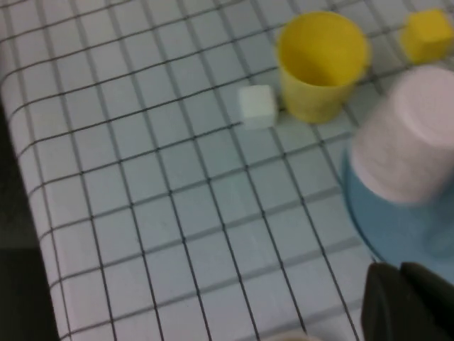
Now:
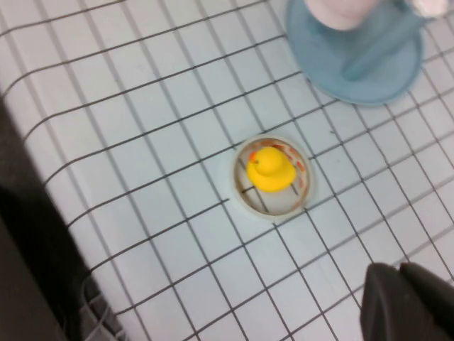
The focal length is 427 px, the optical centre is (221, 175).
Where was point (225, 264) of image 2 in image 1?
out of view
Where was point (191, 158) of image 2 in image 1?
out of view
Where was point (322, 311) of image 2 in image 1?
out of view
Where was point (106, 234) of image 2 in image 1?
out of view
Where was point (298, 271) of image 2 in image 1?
out of view
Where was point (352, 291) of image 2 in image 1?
out of view
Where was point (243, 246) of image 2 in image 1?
out of view
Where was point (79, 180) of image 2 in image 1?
out of view
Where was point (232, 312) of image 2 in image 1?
out of view
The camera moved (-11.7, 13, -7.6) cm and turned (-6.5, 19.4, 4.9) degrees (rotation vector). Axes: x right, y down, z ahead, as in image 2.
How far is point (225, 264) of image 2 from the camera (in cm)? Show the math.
In image 1: out of view, so can't triangulate
Depth ≈ 42.5 cm
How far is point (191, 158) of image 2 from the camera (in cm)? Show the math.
In image 1: out of view, so can't triangulate
Depth ≈ 44.3 cm
